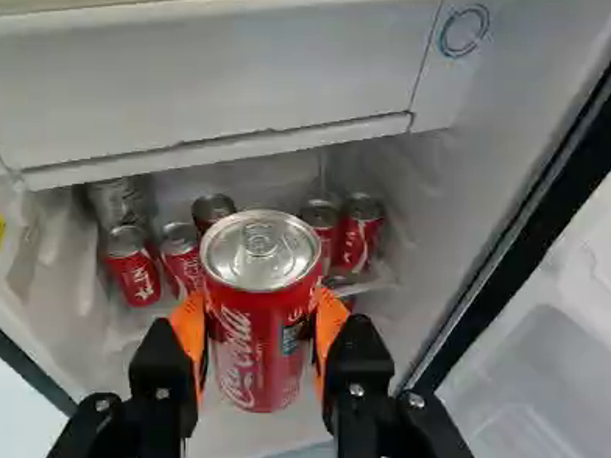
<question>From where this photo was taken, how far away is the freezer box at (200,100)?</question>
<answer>264 mm</answer>
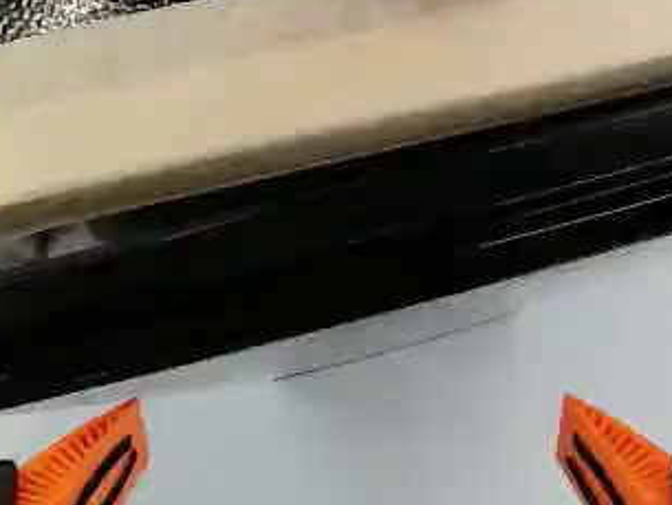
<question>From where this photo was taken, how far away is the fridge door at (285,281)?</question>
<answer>150 mm</answer>
